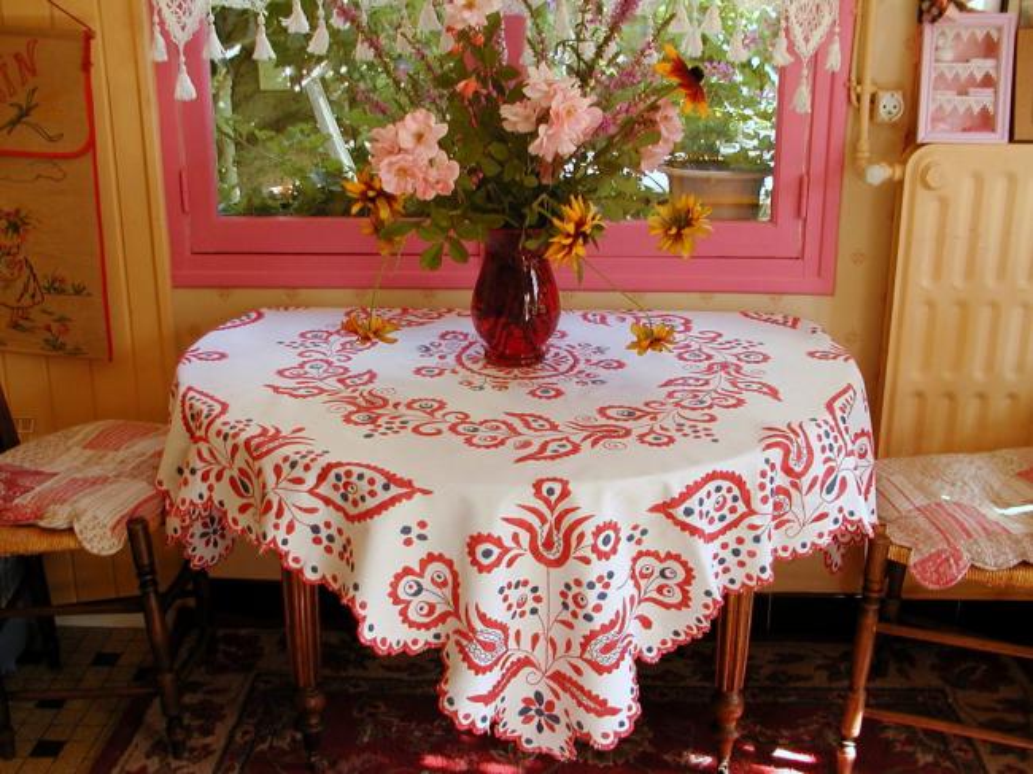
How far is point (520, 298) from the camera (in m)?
1.766
